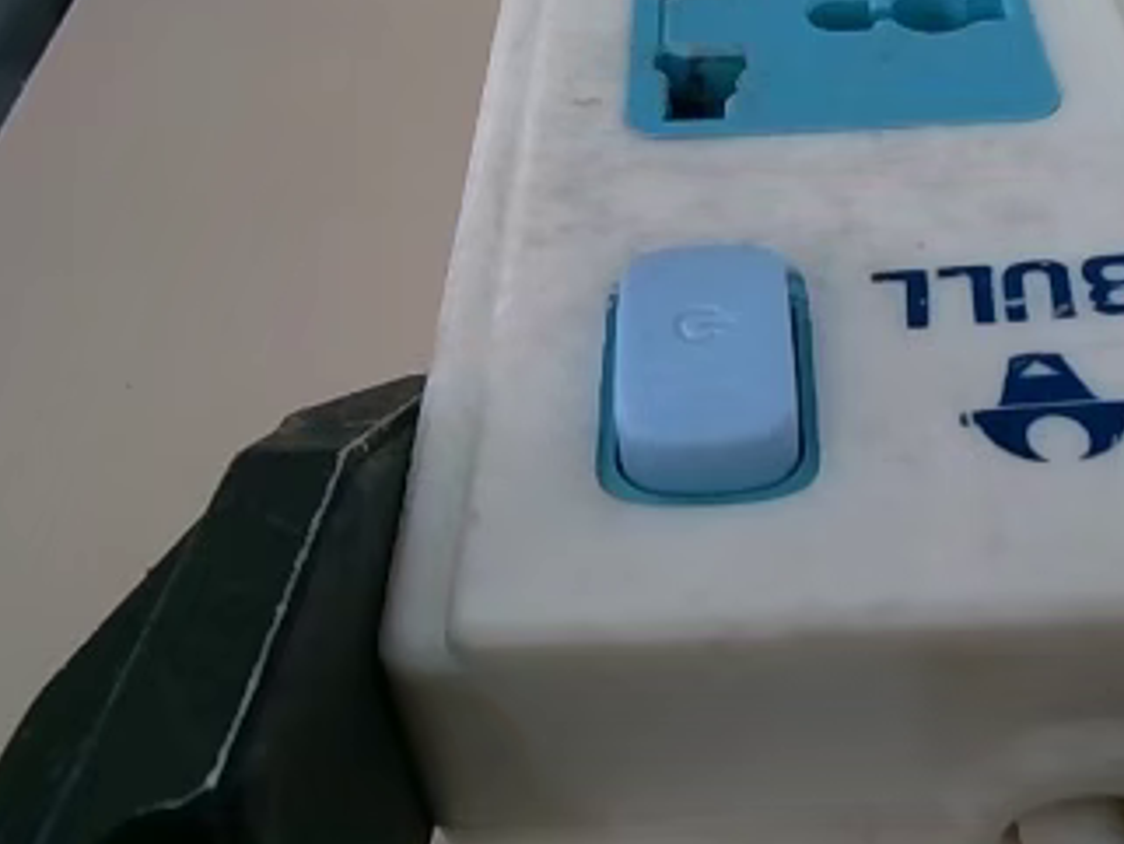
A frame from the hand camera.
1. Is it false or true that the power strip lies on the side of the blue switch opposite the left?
true
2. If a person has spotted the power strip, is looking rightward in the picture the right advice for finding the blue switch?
no
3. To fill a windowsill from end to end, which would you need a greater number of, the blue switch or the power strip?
the blue switch
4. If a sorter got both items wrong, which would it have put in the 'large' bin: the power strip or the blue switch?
the blue switch
